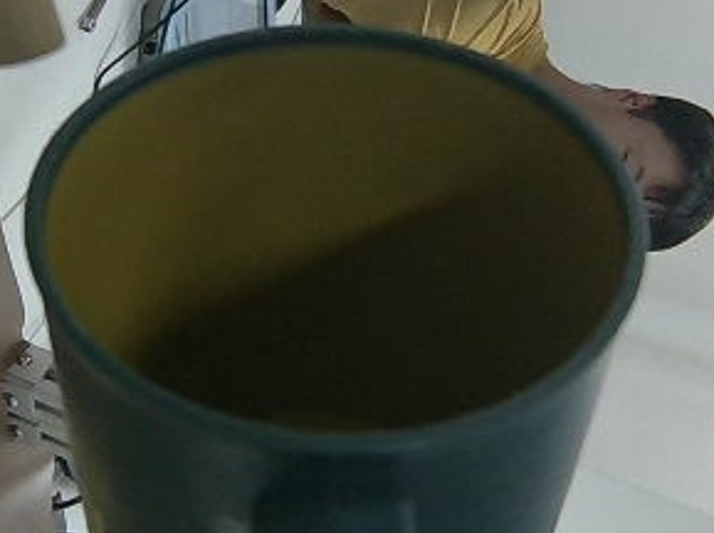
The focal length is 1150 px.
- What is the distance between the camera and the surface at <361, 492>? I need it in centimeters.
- 12.6 cm
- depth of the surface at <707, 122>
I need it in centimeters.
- 157.8 cm
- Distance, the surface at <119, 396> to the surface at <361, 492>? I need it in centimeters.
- 2.9 cm
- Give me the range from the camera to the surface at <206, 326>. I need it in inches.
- 8.0 in
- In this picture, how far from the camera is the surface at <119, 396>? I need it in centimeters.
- 13.0 cm
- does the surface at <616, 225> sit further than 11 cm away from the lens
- yes
